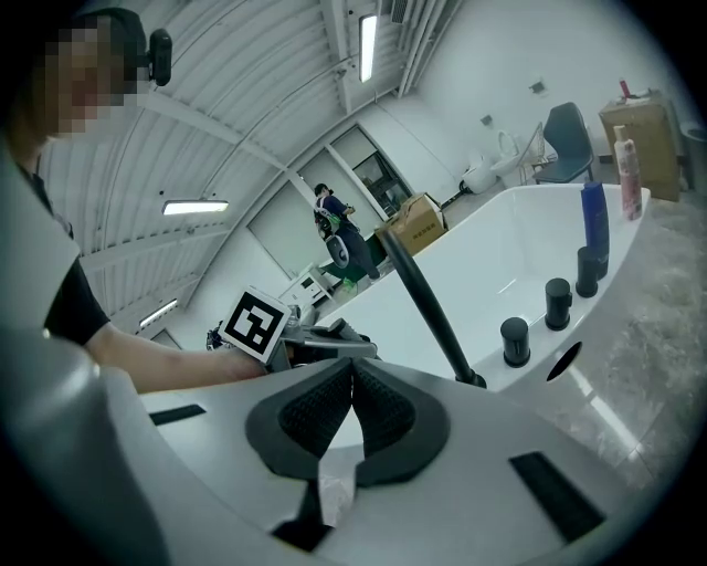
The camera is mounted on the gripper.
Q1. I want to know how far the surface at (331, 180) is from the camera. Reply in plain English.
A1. The surface at (331, 180) has a depth from the camera of 3.16 metres.

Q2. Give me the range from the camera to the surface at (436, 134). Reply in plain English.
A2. The z-distance from the camera to the surface at (436, 134) is 2.61 metres.

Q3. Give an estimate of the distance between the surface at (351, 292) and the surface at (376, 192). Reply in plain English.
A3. A straight line from the surface at (351, 292) to the surface at (376, 192) would be 2.18 metres long.

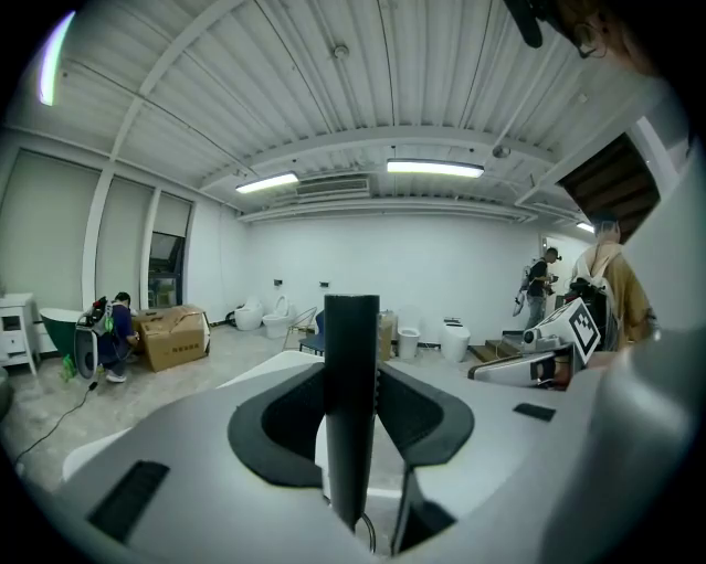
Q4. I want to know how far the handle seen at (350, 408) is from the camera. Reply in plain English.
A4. The handle seen at (350, 408) has a depth from the camera of 0.10 metres.

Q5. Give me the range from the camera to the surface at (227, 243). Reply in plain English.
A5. The z-distance from the camera to the surface at (227, 243) is 3.16 metres.

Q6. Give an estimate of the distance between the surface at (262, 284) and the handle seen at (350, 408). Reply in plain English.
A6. A straight line from the surface at (262, 284) to the handle seen at (350, 408) would be 4.11 metres long.

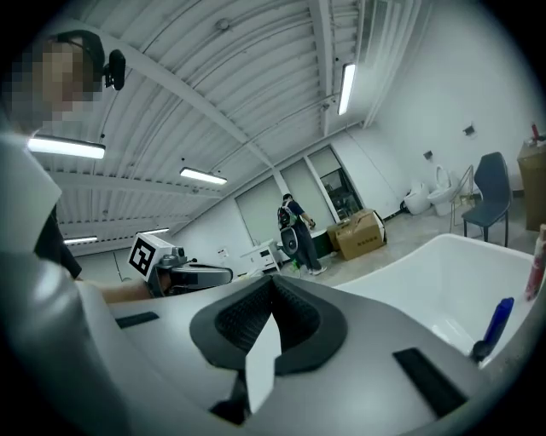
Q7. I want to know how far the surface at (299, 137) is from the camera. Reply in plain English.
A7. The surface at (299, 137) has a depth from the camera of 2.96 metres.

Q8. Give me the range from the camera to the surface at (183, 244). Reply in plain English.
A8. The z-distance from the camera to the surface at (183, 244) is 4.89 metres.

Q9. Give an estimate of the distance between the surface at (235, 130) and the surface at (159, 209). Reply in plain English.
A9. A straight line from the surface at (235, 130) to the surface at (159, 209) would be 3.07 metres long.

